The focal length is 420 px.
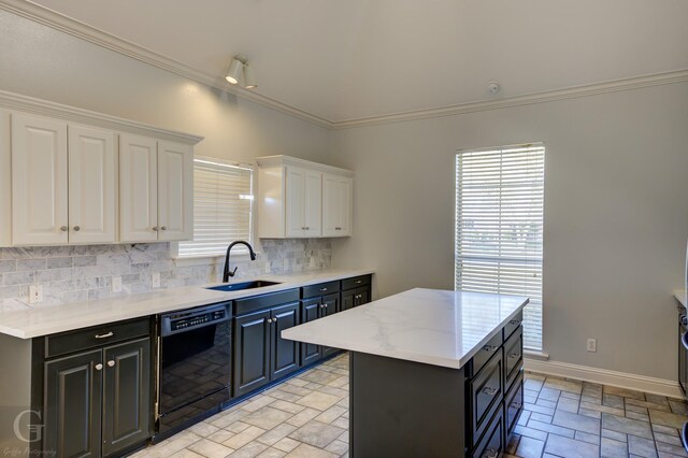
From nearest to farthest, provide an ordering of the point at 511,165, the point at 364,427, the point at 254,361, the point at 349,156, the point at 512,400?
the point at 364,427
the point at 512,400
the point at 254,361
the point at 511,165
the point at 349,156

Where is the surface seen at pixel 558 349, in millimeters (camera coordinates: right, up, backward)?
(2105, -1187, -4148)

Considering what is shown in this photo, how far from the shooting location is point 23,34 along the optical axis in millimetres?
2660

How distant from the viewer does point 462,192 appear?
4.70 m

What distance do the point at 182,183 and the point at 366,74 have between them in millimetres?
2436

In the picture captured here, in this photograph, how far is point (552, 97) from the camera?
13.5 feet

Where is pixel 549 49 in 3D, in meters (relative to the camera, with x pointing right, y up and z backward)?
(1.83, 1.59, -3.75)

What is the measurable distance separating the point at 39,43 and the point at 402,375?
3.03m

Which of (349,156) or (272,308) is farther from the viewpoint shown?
(349,156)

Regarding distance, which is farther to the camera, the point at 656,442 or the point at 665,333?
the point at 665,333

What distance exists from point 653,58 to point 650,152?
79 cm

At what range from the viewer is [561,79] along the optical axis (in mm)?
3949

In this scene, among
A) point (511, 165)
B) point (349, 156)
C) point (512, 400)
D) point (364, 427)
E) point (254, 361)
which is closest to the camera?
point (364, 427)

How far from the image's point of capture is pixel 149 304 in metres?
2.83

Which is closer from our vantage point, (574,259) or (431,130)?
(574,259)

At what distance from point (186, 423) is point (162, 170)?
5.98 ft

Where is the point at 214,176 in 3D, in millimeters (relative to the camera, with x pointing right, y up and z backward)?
(-1212, 488, -3955)

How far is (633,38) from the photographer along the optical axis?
11.4ft

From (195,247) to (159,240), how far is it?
0.68 m

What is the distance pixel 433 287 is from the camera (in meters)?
4.85

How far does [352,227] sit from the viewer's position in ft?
17.9

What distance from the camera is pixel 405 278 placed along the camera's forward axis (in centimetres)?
506

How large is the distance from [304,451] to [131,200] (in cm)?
204
